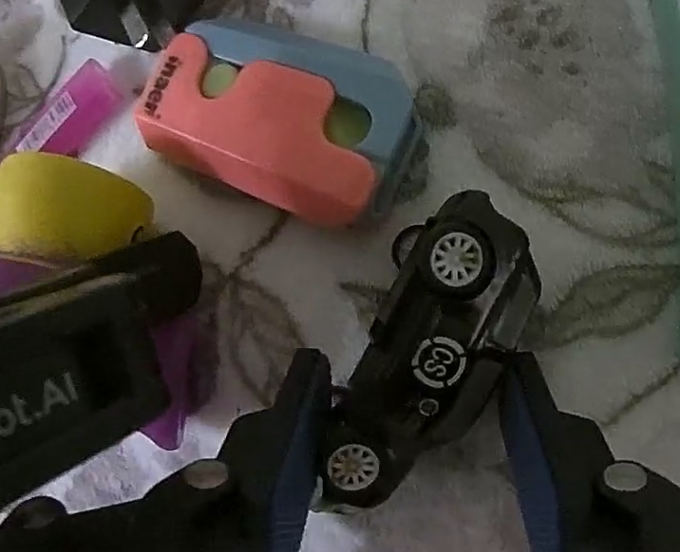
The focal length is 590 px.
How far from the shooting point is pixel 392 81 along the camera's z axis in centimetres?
12.5

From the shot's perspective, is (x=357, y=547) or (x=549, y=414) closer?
(x=549, y=414)

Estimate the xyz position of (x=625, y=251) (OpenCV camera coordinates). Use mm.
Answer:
(65, -5, 123)

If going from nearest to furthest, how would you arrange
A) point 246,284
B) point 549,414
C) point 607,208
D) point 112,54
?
point 549,414 < point 607,208 < point 246,284 < point 112,54

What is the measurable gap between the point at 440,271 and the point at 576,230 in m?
0.043

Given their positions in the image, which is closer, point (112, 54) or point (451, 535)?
point (451, 535)

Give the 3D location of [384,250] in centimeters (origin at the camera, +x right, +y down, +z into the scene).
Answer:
(1.0, -0.6, 13.9)

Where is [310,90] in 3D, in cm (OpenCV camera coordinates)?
(-0.7, -4.2, 12.8)

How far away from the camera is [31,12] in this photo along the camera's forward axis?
0.187 meters

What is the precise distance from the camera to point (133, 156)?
0.163m

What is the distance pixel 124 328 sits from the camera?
7.4 centimetres

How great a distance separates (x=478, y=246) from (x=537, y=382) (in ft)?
0.092

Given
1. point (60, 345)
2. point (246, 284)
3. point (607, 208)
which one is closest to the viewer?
point (60, 345)

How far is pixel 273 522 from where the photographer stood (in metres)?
0.076

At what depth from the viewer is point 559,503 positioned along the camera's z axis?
7.5 cm

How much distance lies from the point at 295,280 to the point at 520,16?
3.49 inches

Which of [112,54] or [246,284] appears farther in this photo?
[112,54]

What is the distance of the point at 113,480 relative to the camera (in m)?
0.154

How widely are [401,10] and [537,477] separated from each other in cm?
11.9

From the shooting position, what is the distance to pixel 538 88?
0.432 ft

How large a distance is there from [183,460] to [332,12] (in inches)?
5.04

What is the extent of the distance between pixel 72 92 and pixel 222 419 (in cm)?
10.7

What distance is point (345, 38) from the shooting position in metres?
0.148
